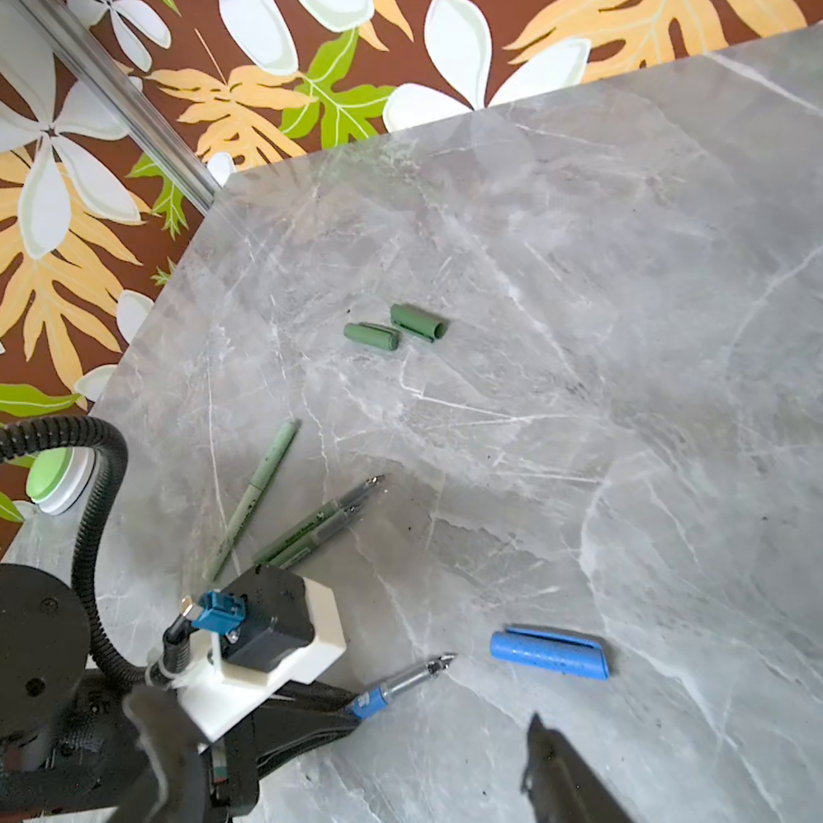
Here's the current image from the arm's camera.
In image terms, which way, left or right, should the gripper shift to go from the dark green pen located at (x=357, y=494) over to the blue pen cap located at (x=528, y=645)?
right

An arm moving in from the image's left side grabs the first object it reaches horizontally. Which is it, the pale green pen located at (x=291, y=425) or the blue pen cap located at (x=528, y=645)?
the pale green pen

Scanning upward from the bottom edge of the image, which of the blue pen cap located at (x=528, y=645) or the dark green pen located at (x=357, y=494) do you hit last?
the dark green pen

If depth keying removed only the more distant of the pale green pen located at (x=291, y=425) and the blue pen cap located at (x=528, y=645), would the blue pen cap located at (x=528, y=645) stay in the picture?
yes

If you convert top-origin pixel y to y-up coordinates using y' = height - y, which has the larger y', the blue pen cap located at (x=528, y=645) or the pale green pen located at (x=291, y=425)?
the pale green pen

